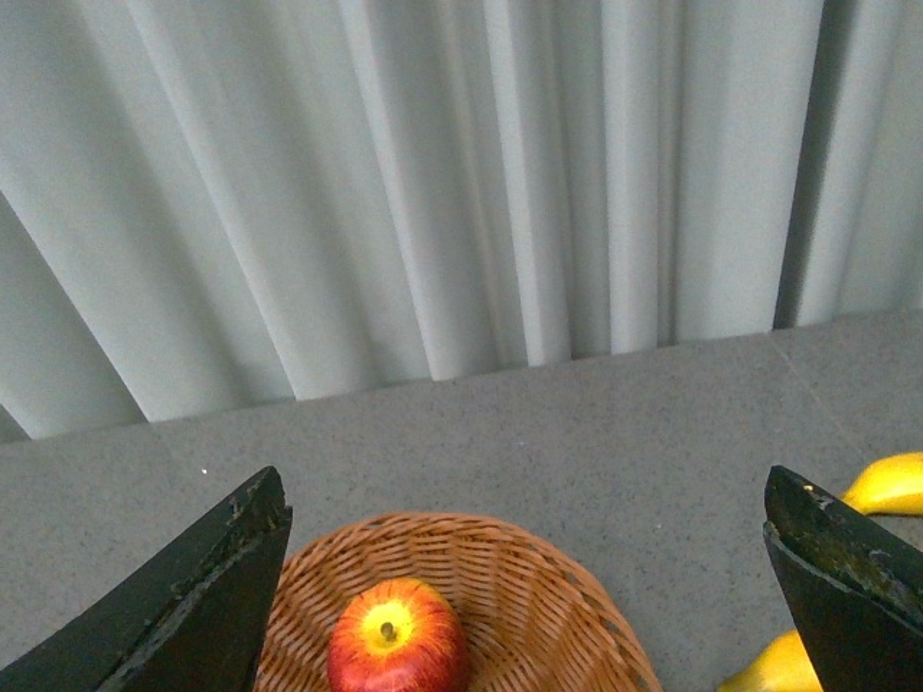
Question: how much left or right till im lined up with the wicker basket at 542,626
Answer: right by 3.6 centimeters

Question: how much left or right till im lined up with the long curved bright-yellow banana at 889,486
Answer: right by 26.2 centimeters

Question: Ignoring left-right and up-down, how far ahead of the fingers along the gripper's pointing direction is the wicker basket at 542,626?
Answer: 11.9 centimeters

Question: Along the approach direction, how far must the gripper still advance to reach the long curved bright-yellow banana at 889,486?
Answer: 19.2 centimeters

Question: Looking at the wrist feed, should the fingers be moved up or down to point at the long curved bright-yellow banana at 889,486?
Answer: down

